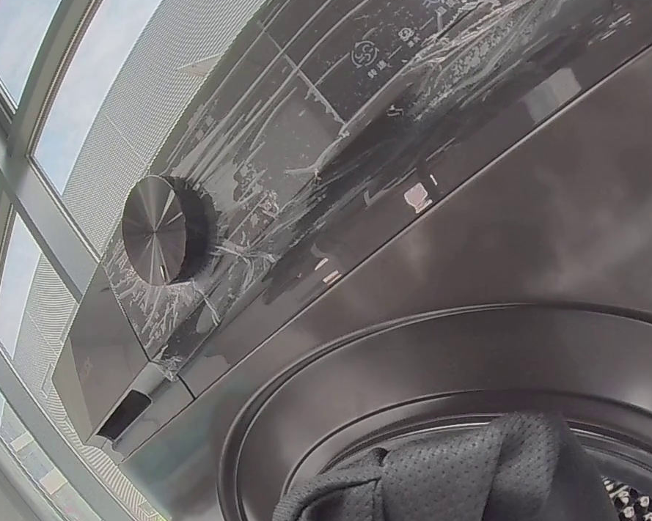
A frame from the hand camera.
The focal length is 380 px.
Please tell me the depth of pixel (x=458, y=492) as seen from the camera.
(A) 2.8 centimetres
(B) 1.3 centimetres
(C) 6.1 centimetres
C
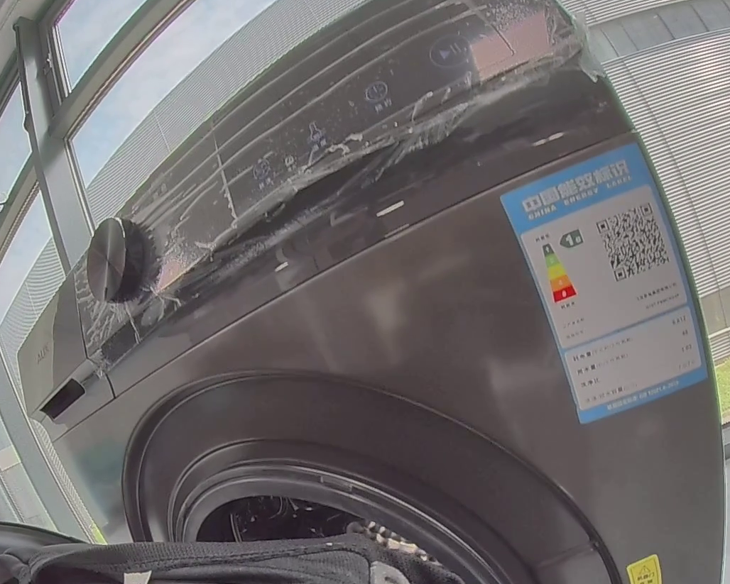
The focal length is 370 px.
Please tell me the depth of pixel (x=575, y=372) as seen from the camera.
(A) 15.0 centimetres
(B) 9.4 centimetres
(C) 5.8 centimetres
A
